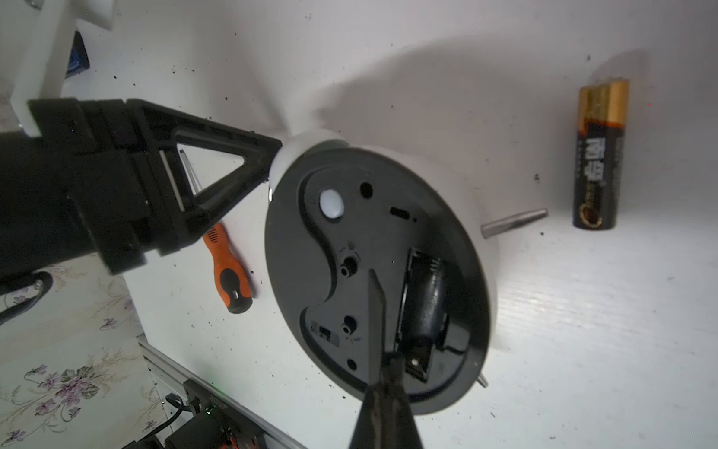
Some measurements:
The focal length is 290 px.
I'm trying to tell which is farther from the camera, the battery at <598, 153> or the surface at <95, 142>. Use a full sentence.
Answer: Given the battery at <598, 153> and the surface at <95, 142>, the farther one from the lens is the surface at <95, 142>.
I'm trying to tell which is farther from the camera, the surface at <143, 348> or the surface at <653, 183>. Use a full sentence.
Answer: Given the surface at <143, 348> and the surface at <653, 183>, the farther one from the lens is the surface at <143, 348>.
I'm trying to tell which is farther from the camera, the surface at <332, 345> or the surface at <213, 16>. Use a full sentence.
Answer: Given the surface at <332, 345> and the surface at <213, 16>, the farther one from the lens is the surface at <213, 16>.
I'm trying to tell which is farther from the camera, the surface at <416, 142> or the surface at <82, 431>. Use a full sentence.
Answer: Given the surface at <416, 142> and the surface at <82, 431>, the farther one from the lens is the surface at <82, 431>.
